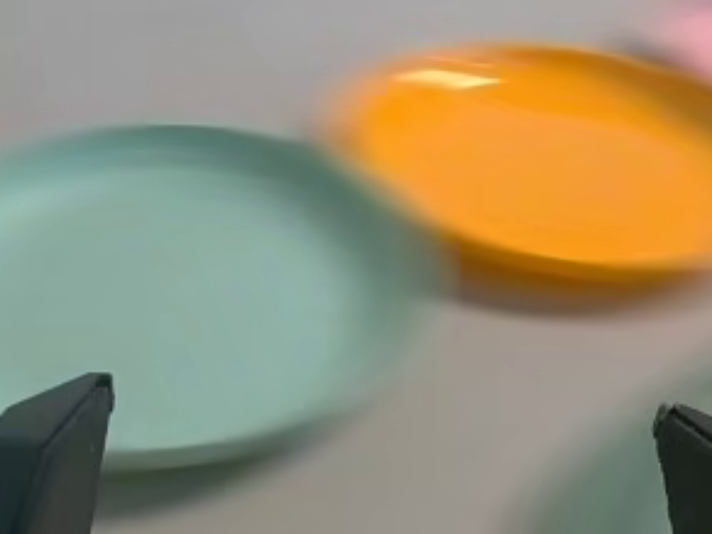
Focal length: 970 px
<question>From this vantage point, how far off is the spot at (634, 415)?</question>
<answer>about 326 mm</answer>
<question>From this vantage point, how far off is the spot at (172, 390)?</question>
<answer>about 323 mm</answer>
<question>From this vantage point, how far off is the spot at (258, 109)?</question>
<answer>about 471 mm</answer>
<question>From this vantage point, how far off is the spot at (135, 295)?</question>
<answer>about 365 mm</answer>
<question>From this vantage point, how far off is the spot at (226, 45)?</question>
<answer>about 518 mm</answer>
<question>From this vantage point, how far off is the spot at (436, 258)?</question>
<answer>about 395 mm</answer>
